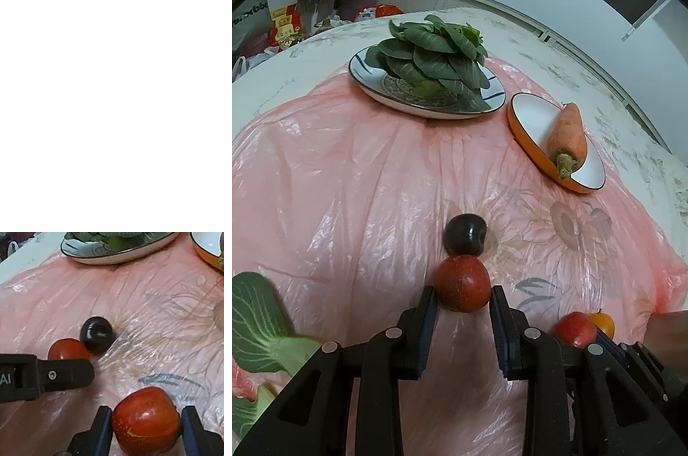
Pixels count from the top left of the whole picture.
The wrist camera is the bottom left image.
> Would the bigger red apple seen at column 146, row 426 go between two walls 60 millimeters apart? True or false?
true
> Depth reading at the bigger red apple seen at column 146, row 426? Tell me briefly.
Its depth is about 102 millimeters.
